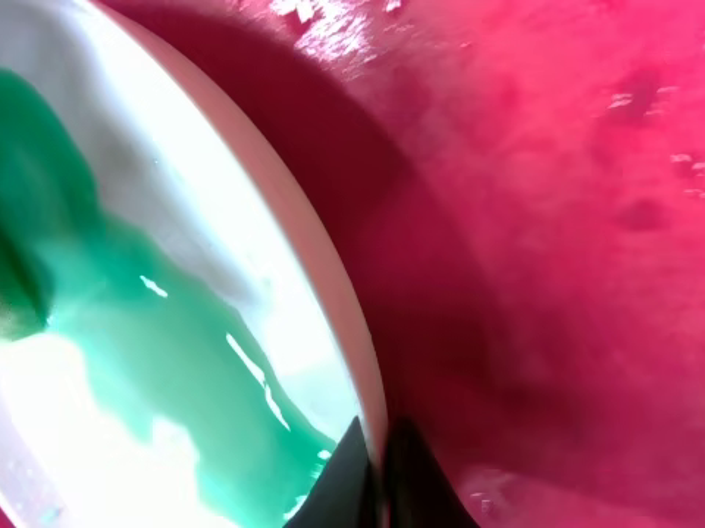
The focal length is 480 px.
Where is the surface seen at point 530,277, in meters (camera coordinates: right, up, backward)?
(0.029, -0.002, -0.076)

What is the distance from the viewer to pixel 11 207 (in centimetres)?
13.6

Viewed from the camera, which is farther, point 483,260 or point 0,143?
point 0,143

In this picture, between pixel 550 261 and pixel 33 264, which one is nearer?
pixel 550 261

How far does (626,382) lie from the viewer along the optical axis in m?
0.074

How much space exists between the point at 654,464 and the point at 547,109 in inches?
2.38

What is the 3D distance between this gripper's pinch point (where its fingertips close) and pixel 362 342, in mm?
21

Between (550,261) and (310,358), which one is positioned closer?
(550,261)

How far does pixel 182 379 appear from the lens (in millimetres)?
120

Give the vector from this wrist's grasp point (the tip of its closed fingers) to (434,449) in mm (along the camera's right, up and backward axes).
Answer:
(11, -4, -4)

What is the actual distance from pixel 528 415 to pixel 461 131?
2.04 inches

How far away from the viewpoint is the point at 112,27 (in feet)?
0.312

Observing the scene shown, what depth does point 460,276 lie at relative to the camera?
83 mm

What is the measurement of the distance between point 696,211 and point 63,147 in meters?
0.129

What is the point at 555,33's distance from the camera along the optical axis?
0.064 m

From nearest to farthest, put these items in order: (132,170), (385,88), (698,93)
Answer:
(698,93) < (385,88) < (132,170)

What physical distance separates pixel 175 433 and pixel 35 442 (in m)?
0.081

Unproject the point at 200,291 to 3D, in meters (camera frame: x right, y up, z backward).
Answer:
(-0.033, -0.006, -0.107)

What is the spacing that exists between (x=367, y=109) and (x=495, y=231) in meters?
0.030

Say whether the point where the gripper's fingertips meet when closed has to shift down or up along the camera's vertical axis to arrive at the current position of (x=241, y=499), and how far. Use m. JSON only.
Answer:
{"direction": "down", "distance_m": 0.026}

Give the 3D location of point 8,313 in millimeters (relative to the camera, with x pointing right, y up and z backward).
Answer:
(-97, -14, -140)

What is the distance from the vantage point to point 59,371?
151 mm

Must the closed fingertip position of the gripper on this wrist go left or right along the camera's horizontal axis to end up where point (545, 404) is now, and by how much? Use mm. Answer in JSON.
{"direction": "right", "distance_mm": 28}

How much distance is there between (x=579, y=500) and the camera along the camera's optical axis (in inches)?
3.35

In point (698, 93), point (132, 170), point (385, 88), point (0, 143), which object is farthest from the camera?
point (0, 143)

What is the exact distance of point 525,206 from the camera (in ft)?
0.240

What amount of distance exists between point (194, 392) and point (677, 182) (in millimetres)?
110
